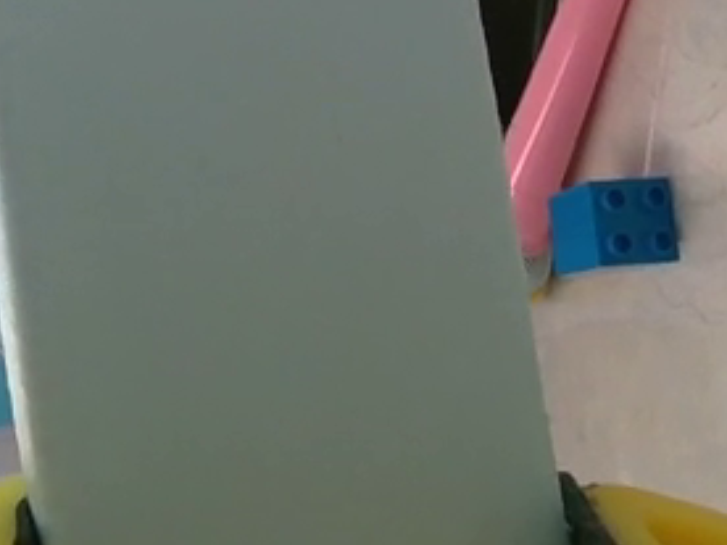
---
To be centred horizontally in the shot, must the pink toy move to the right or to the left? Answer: left
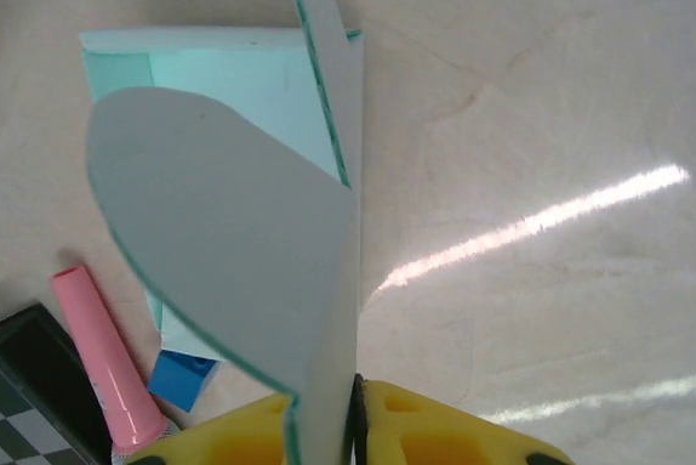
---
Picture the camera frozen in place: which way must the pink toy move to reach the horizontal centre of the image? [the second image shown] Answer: right
